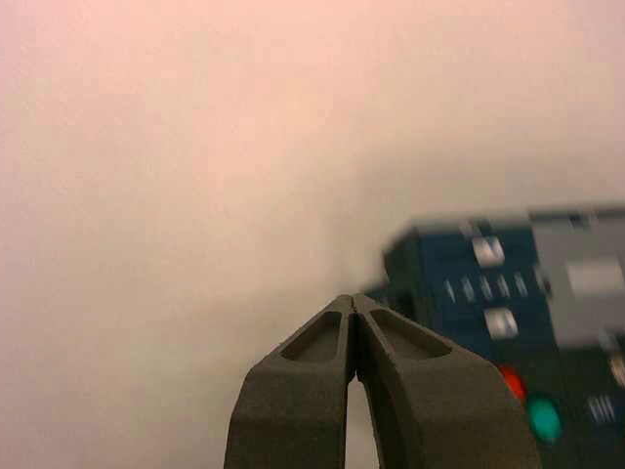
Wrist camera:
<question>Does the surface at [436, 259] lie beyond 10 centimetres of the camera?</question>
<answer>Yes.</answer>
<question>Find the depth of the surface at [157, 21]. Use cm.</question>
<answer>Depth: 46.0 centimetres.</answer>
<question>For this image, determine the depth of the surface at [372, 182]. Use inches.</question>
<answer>Its depth is about 17.2 inches.</answer>
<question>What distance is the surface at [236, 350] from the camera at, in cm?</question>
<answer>38.8 centimetres from the camera.</answer>
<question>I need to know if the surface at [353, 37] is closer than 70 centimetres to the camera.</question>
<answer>Yes.</answer>
